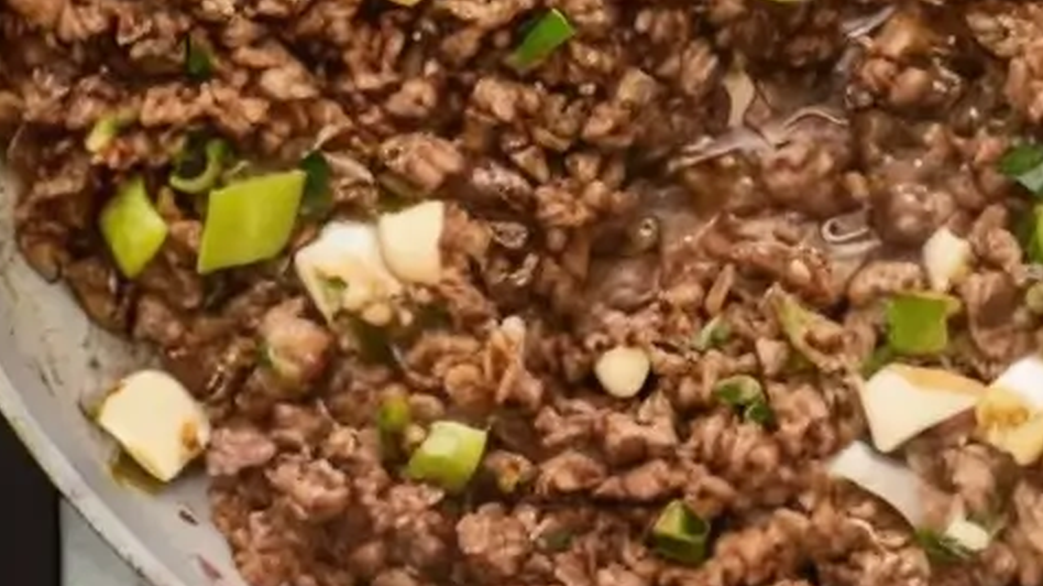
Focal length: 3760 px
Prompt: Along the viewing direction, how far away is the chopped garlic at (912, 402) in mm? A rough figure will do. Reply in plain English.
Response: About 567 mm from the camera.

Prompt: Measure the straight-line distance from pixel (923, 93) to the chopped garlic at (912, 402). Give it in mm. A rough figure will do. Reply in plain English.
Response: About 47 mm.

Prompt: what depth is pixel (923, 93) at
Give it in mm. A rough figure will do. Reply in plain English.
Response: Depth: 576 mm.

